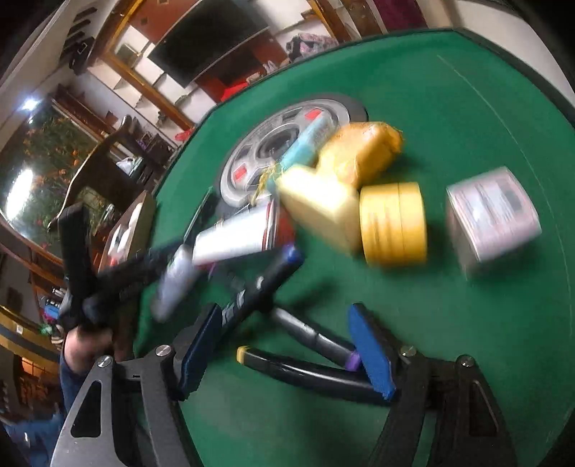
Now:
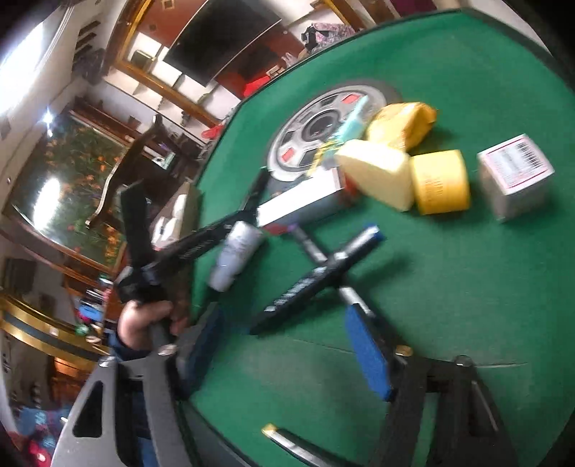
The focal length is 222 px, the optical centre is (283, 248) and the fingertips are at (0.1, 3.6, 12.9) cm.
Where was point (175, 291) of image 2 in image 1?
[116, 320]
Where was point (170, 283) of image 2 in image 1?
[111, 313]
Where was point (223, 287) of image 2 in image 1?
[163, 319]
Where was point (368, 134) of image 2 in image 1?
[319, 159]
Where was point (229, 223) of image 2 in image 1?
[172, 248]
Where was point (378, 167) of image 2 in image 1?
[317, 204]
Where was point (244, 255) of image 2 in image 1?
[184, 287]
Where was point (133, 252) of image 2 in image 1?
[73, 281]
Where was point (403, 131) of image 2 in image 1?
[357, 158]
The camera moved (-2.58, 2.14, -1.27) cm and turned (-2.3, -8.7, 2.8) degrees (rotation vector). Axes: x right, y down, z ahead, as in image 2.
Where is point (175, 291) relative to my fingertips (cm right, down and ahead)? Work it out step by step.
Match in image 1: (116, 320)
Lens distortion: too large to triangulate
Depth by eye ≈ 22.8 cm
Right of the camera ≈ -12.3 cm
Down from the camera ≈ 4.9 cm
Offset = (right, down, depth) - fingertips = (-12.3, 4.9, 22.8) - (0.1, 3.6, 12.9) = (-12.4, 1.3, 9.9) cm
Would closing now pinch that exact spot? no
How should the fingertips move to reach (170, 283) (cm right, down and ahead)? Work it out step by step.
Match in image 1: (111, 313)
Lens distortion: too large to triangulate
Depth by eye ≈ 22.6 cm
Right of the camera ≈ -12.8 cm
Down from the camera ≈ 4.0 cm
Offset = (right, down, depth) - fingertips = (-12.8, 4.0, 22.6) - (0.1, 3.6, 12.9) = (-12.9, 0.4, 9.7) cm
Would closing now pinch that exact spot? no
